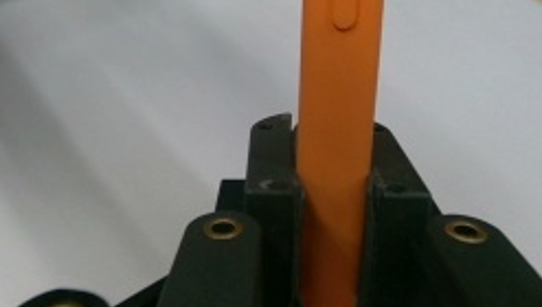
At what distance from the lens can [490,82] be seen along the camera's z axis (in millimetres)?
265

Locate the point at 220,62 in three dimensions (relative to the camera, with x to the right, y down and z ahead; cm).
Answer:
(-2.6, -4.7, 24.1)

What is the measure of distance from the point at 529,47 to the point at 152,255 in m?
0.257

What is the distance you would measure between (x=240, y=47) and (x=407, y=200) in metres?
0.191

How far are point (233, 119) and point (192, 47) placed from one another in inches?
2.07

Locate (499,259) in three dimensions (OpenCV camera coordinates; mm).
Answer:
(30, 14, 64)

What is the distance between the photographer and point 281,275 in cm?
7.9

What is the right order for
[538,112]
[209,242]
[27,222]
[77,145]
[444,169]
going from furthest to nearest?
[538,112] > [444,169] > [77,145] > [27,222] > [209,242]

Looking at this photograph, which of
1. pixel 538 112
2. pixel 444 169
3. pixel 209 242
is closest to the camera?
pixel 209 242

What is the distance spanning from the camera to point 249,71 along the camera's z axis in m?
0.240

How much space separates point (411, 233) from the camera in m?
0.076

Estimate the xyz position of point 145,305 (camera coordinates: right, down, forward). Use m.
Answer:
(-0.017, 0.021, 0.068)

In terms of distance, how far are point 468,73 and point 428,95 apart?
36 millimetres

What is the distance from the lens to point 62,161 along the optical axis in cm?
19.3

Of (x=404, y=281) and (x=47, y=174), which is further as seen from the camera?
(x=47, y=174)

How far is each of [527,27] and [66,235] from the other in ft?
0.976

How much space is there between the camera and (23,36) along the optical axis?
231 mm

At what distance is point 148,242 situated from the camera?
178mm

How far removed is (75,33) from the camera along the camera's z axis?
238mm

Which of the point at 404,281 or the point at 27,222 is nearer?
the point at 404,281

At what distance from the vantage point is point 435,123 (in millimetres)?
239

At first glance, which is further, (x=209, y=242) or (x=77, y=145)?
(x=77, y=145)
